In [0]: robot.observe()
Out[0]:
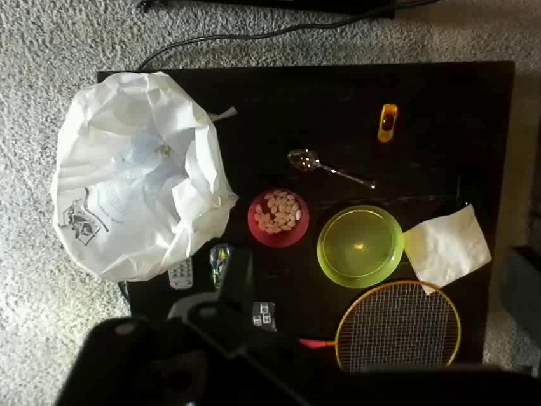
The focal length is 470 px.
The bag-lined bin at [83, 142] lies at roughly 80 centimeters from the camera.
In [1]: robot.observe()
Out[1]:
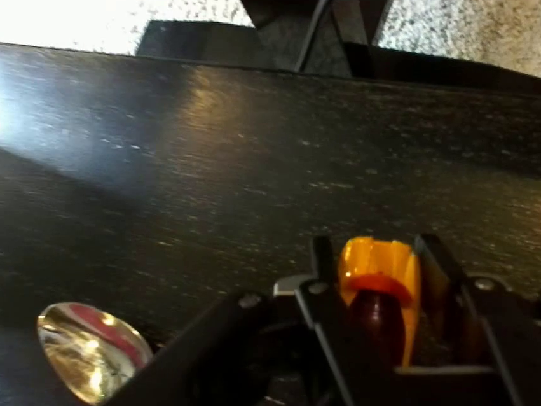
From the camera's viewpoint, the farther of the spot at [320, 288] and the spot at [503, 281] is the spot at [503, 281].
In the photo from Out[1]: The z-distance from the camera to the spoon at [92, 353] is 23 centimeters.
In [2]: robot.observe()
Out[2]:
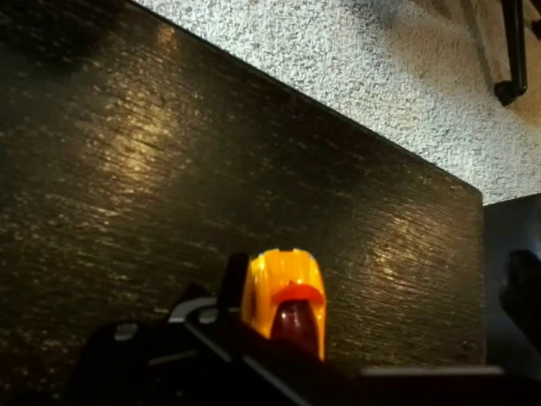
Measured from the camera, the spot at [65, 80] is 16 centimeters away.
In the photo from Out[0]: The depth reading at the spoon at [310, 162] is 93 centimeters.
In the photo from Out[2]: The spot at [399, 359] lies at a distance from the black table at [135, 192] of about 14 centimeters.
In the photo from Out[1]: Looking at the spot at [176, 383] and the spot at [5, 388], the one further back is the spot at [5, 388].
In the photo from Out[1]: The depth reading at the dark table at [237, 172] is 26 centimeters.
